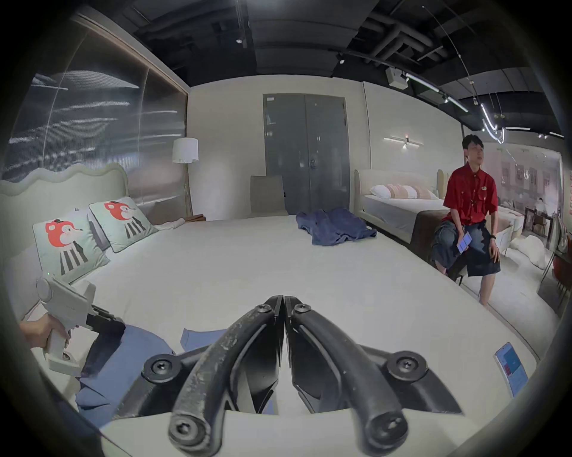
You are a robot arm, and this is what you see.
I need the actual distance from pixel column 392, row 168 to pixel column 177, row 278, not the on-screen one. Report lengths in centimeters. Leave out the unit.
353.1
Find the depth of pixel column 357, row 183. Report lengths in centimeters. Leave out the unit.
267.3
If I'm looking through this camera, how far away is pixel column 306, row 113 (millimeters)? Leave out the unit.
2399
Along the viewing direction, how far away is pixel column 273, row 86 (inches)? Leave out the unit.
87.1
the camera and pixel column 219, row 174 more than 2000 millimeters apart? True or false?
true
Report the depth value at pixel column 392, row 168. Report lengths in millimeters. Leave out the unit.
2702
